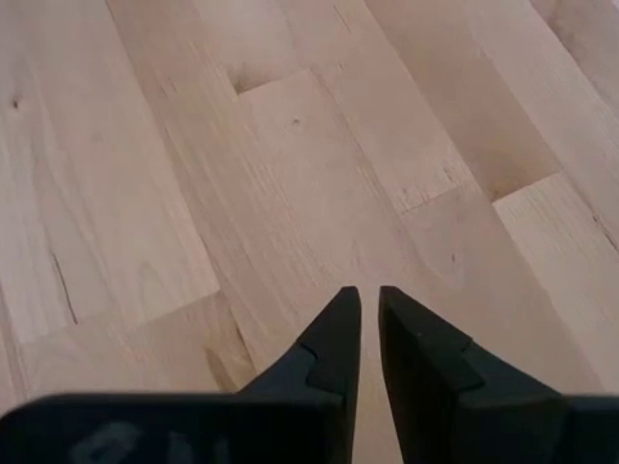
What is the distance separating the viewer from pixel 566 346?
194 millimetres

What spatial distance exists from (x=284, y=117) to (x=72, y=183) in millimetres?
118

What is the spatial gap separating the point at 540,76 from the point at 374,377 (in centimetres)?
19.8

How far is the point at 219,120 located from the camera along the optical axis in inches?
9.32

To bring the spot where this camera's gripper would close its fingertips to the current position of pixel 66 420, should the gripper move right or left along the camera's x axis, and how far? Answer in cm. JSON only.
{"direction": "left", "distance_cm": 3.7}

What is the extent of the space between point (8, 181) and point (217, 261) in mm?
122

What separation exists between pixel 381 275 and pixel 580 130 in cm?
14.4

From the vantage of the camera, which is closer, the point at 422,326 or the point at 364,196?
the point at 422,326

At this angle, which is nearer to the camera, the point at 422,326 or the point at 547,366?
the point at 422,326

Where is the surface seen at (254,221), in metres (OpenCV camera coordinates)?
(-0.028, -0.006, 0.219)

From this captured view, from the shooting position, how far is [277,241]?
8.46 inches

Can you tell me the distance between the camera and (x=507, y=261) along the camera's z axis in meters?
0.208

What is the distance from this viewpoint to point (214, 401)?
3.4 centimetres

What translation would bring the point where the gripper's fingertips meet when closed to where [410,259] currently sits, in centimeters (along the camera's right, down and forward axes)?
(3.5, -0.5, 10.1)

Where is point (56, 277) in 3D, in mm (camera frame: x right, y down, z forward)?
(-125, 23, 213)

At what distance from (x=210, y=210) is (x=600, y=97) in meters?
0.232

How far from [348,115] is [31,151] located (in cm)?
17.5

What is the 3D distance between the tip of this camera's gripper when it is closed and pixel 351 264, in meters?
0.102

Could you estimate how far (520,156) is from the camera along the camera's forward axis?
8.84 inches

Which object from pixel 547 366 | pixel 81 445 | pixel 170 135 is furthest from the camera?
pixel 170 135

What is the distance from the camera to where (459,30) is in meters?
0.251

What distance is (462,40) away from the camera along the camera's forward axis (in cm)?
24.9

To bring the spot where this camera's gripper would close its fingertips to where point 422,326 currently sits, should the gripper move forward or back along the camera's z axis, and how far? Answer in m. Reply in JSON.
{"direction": "back", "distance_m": 0.030}

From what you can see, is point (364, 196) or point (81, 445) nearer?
point (81, 445)

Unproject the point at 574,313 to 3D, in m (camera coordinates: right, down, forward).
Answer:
(0.132, 0.041, 0.199)

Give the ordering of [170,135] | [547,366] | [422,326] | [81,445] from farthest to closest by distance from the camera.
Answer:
1. [170,135]
2. [547,366]
3. [422,326]
4. [81,445]

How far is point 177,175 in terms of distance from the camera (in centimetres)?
22.7
